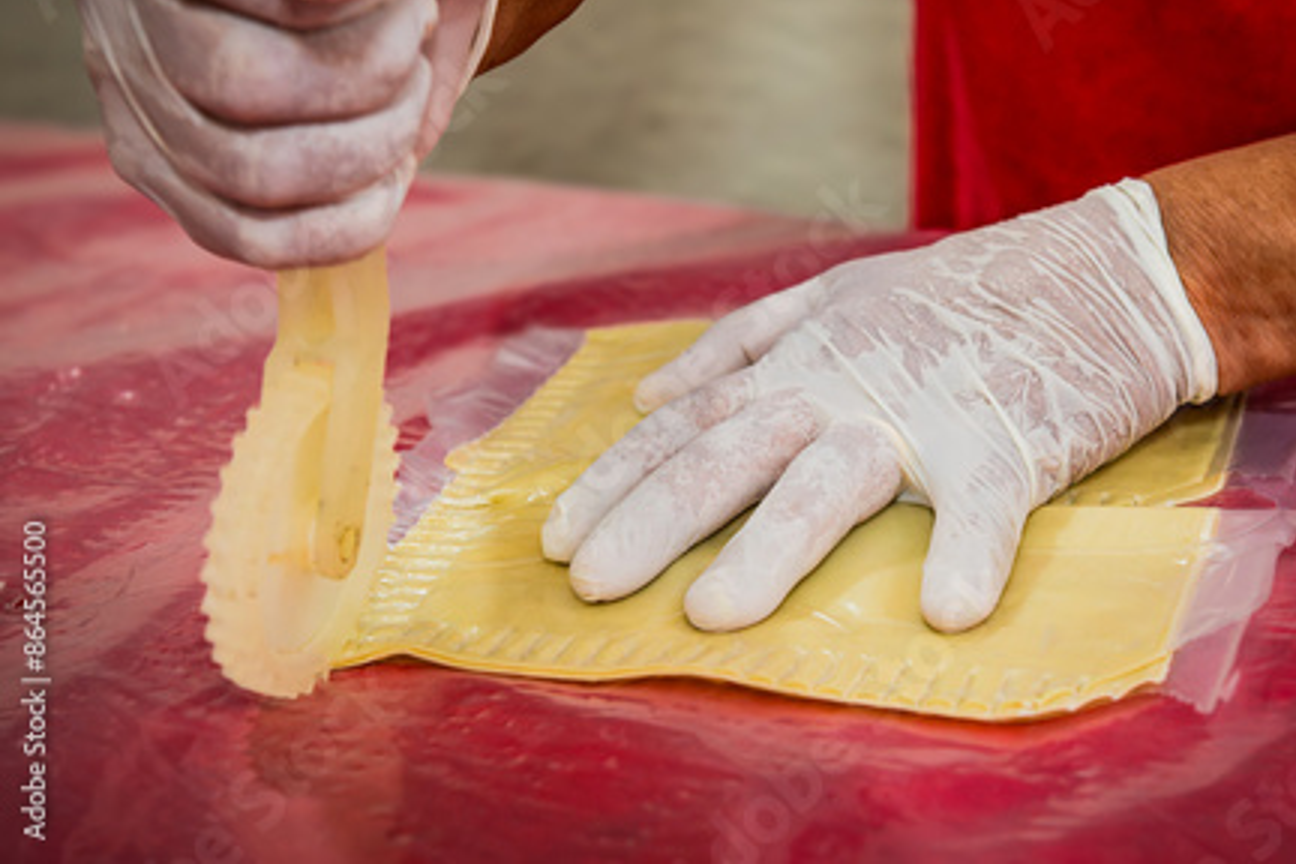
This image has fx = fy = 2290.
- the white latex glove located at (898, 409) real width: 104 mm
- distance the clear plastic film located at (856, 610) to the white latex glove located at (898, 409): 69 mm
